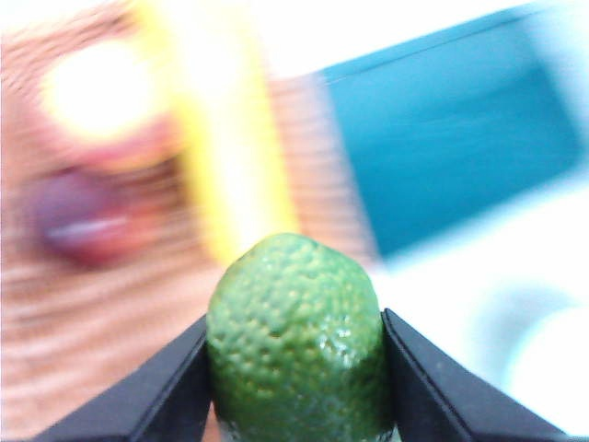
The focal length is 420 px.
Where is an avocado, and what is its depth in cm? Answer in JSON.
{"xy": [294, 336], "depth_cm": 9.0}
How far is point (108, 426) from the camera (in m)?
0.070
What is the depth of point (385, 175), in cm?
32.7
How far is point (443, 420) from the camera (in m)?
0.077
